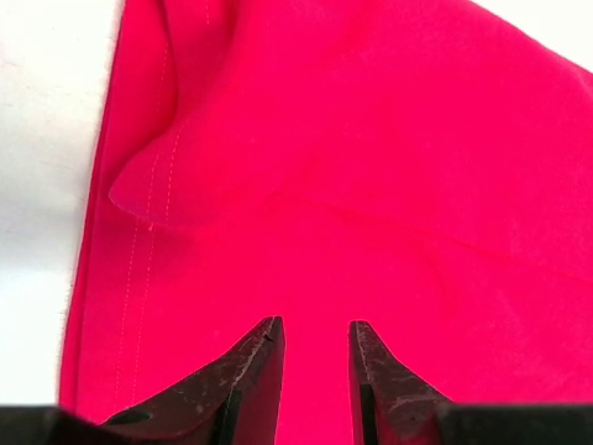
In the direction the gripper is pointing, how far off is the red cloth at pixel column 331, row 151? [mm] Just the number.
86
